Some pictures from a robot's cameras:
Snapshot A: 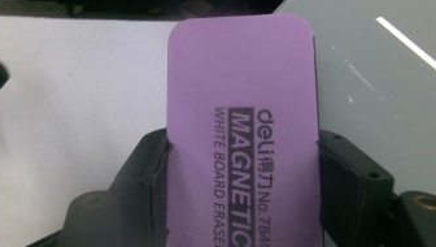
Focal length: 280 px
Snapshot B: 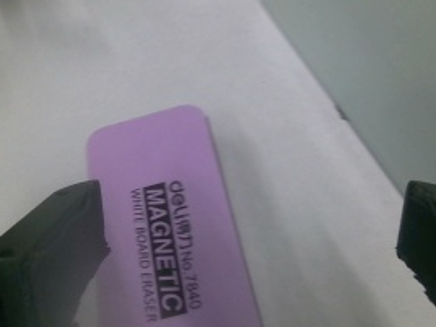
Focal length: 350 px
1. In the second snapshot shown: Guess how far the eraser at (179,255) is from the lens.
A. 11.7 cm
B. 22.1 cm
A. 11.7 cm
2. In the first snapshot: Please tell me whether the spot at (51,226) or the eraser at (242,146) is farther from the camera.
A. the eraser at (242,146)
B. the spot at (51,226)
B. the spot at (51,226)
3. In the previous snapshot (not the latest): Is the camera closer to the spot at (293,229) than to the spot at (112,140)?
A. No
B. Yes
B. Yes
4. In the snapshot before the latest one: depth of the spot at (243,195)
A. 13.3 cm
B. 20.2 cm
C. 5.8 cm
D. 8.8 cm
D. 8.8 cm
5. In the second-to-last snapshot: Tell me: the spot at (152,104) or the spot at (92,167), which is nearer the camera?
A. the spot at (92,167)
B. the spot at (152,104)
A. the spot at (92,167)
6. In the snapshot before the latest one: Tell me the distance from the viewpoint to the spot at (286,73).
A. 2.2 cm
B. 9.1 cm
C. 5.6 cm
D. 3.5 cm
B. 9.1 cm
